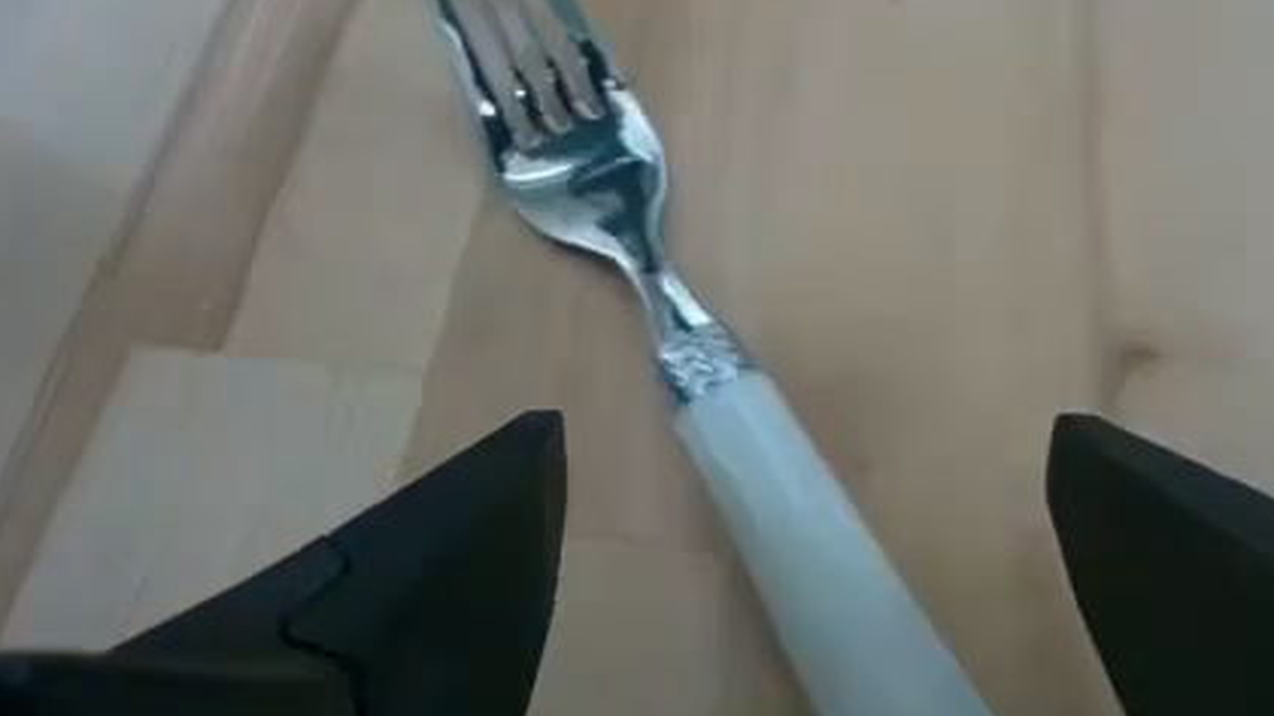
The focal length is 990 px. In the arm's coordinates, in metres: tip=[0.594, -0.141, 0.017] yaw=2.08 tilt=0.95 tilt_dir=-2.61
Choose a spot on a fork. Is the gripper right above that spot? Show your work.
Fork: pixel (574, 153)
Going straight down, the gripper lands at: (809, 484)
Offset right in the image ~ -0.033 m
Offset up in the image ~ 0.053 m
Image right, in the arm's axes = (cos(yaw), sin(yaw)) = (cos(2.08), sin(2.08)) = (-0.487, 0.873)
Image up, in the arm's axes = (-sin(yaw), cos(yaw)) = (-0.873, -0.487)
Move = offset right * image right + offset up * image up = -0.033 * (-0.487, 0.873) + 0.053 * (-0.873, -0.487) = (-0.030, -0.055) m
Target = tip + move = (0.594, -0.141) + (-0.030, -0.055) = (0.564, -0.196) m
Length of the move = sqrt((-0.030)**2 + (-0.055)**2) = 0.063 m
Lined up (within 0.02 m)? 0.063 >= 0.02, so no
